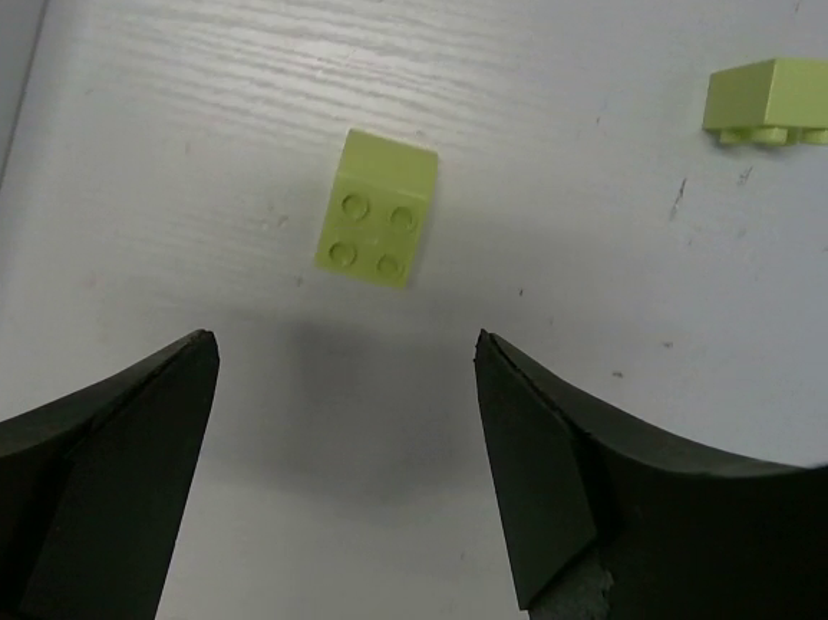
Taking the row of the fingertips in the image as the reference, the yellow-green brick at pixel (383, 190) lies above it.
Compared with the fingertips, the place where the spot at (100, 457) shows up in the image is lower.
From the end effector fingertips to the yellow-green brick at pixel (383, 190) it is 57 mm.
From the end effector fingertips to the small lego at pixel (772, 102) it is 146 mm.
